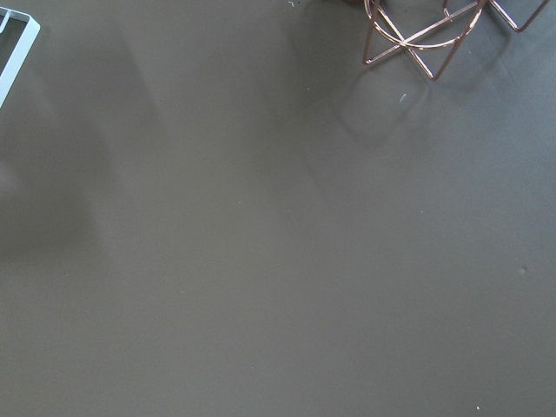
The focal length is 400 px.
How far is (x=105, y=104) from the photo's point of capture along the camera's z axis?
1.198 ft

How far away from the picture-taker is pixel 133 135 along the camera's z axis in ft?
1.17

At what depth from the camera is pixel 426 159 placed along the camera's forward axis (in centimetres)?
33.3

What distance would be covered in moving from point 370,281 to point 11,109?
0.35 metres

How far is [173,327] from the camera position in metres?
0.32

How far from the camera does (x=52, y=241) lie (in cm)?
34.1

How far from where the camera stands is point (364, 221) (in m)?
0.33

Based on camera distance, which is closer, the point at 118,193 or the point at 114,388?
the point at 114,388

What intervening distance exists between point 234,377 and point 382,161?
208 millimetres

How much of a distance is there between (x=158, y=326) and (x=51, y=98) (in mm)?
231

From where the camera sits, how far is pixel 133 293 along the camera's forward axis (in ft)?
1.07

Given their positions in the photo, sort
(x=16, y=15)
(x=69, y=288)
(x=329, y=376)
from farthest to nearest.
(x=16, y=15), (x=69, y=288), (x=329, y=376)

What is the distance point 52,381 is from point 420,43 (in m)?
0.42

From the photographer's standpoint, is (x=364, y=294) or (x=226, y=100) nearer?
(x=364, y=294)

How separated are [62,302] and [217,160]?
172 millimetres

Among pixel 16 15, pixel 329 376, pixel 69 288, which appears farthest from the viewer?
pixel 16 15

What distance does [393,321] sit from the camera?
12.13 inches

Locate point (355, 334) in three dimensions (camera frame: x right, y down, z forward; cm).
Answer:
(5.9, 9.5, 30.8)

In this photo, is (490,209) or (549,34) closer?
(490,209)

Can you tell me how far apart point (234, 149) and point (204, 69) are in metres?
0.08

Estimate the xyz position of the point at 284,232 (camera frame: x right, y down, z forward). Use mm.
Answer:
(5, 18, 328)

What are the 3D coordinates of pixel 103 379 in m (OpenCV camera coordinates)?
(-0.136, 0.131, 0.314)

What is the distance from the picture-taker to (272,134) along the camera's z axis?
0.35 meters
